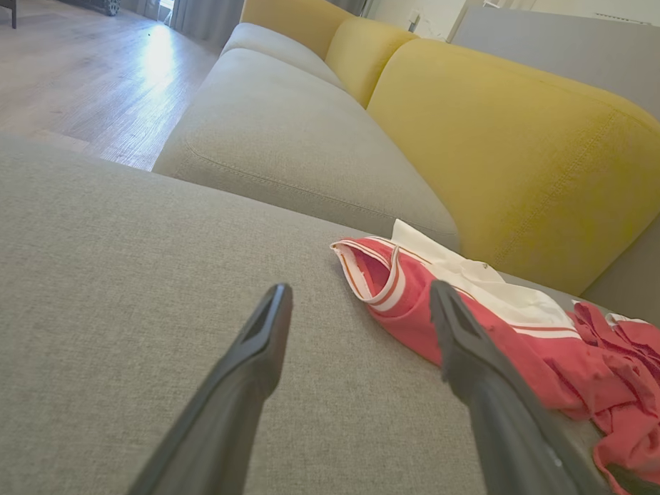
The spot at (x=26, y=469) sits 130 millimeters from the camera.
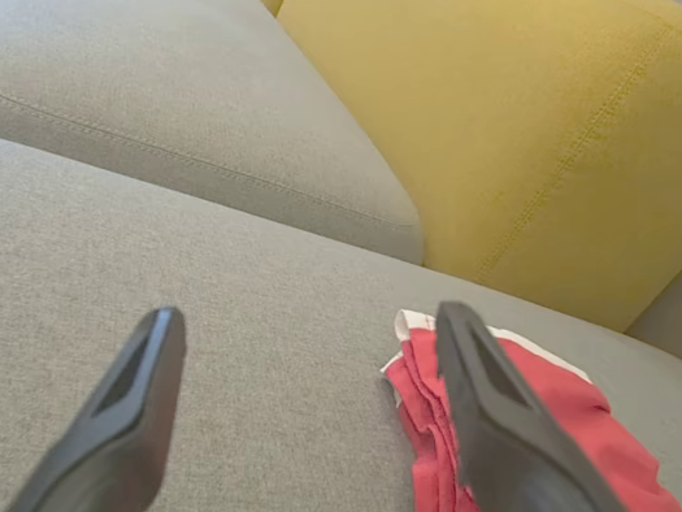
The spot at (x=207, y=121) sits 640 millimeters from the camera.
